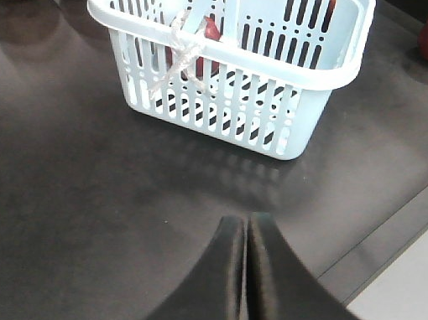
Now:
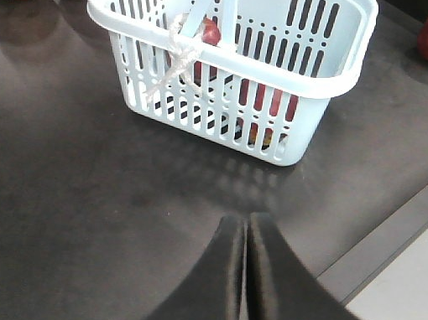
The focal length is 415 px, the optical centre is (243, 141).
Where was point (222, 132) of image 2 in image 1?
[224, 128]
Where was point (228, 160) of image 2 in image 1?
[230, 156]
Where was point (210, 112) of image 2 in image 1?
[211, 109]
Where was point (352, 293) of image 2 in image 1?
[352, 294]
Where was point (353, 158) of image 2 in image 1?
[355, 157]
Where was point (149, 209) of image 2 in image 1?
[150, 208]
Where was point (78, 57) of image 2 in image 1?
[78, 56]
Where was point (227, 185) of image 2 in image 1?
[229, 181]
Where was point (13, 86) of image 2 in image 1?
[13, 85]
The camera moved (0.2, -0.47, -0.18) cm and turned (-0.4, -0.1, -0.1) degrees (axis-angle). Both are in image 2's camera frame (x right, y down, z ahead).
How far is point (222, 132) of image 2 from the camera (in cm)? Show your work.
Same point in image 1: (224, 128)
Lens distortion: small
Without the rotation = (224, 128) rotated by (0.4, 0.1, 0.1) degrees = (225, 125)
Disparity in y = 125 - 132 = -7 px, too small to triangulate
Depth by eye ≈ 47.2 cm
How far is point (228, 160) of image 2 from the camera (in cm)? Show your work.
Same point in image 1: (230, 156)
Lens distortion: small
Without the rotation = (230, 156) rotated by (0.4, 0.1, 0.1) degrees = (231, 153)
Disparity in y = 153 - 160 = -7 px, too small to triangulate
Depth by eye ≈ 46.6 cm
